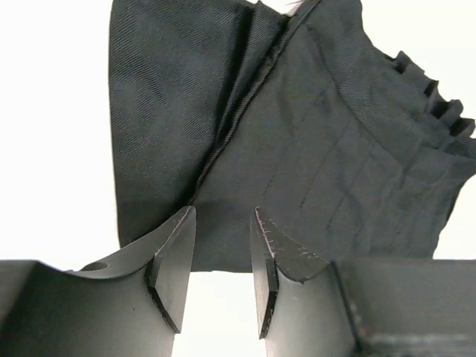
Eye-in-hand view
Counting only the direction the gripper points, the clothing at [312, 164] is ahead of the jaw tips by 74 millimetres.
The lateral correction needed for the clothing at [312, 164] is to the right.
